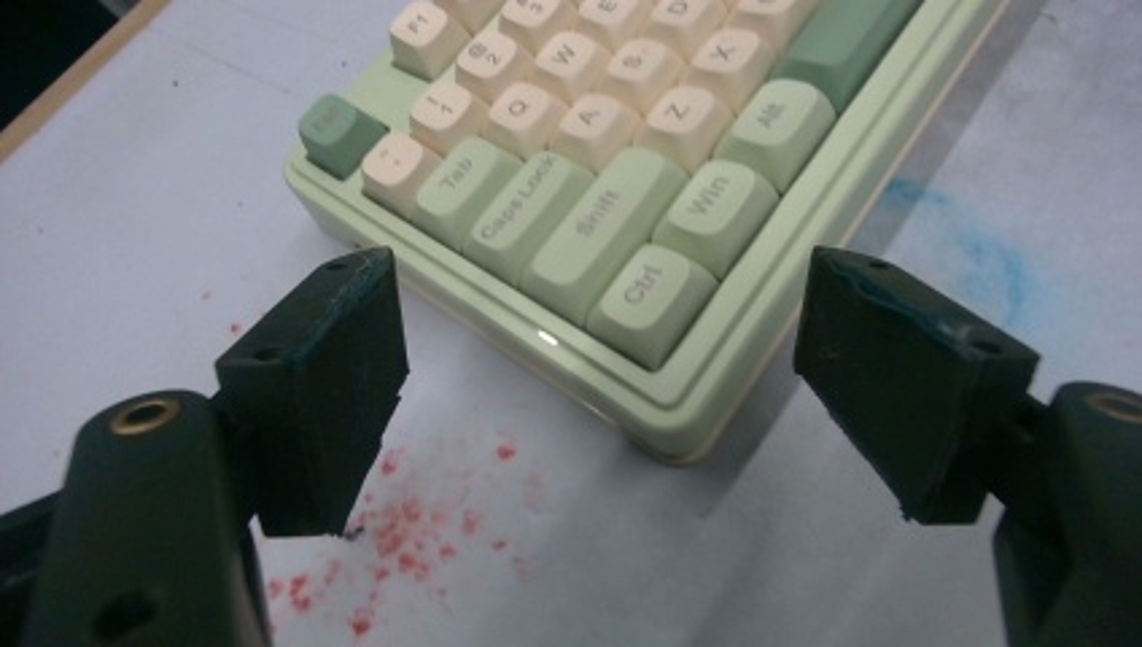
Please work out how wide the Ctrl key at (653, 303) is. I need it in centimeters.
1.7cm

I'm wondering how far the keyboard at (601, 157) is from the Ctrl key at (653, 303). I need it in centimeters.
4.2cm

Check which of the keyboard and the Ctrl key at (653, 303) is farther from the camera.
the keyboard

